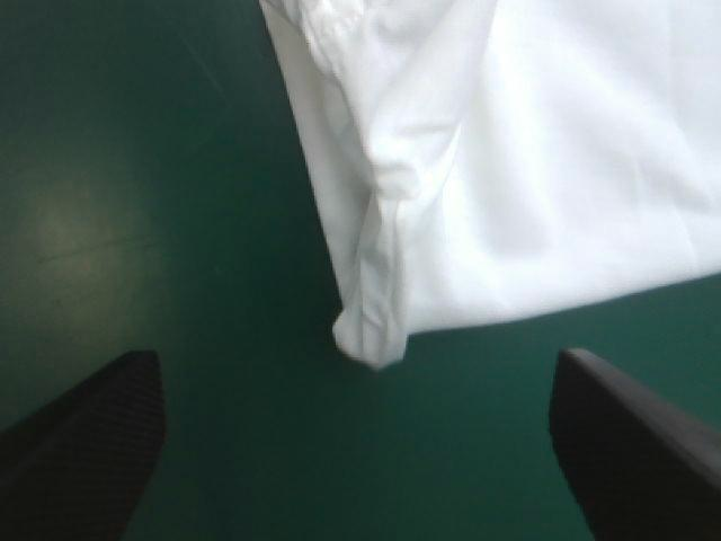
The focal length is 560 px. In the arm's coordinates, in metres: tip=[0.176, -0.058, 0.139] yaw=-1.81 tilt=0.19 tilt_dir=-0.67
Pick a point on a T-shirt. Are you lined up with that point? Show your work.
T-shirt: pixel (372, 339)
Going straight down, the gripper lands at: (345, 311)
Error right in the picture ≈ 0.008 m
Error up in the picture ≈ -0.008 m
Picture right, in the arm's axes = (cos(yaw), sin(yaw)) = (cos(-1.81), sin(-1.81)) = (-0.237, -0.972)
Picture up, in the arm's axes = (-sin(yaw), cos(yaw)) = (0.972, -0.237)
Move = error right * picture right + error up * picture up = 0.008 * (-0.237, -0.972) + (-0.008) * (0.972, -0.237) = (-0.010, -0.006) m
New position = tip + move = (0.176, -0.058) + (-0.010, -0.006) = (0.166, -0.064) m
Length of the move = sqrt((-0.010)^2 + (-0.006)^2) = 0.012 m
Lined up (within 0.02 m)? 0.012 < 0.02, so yes
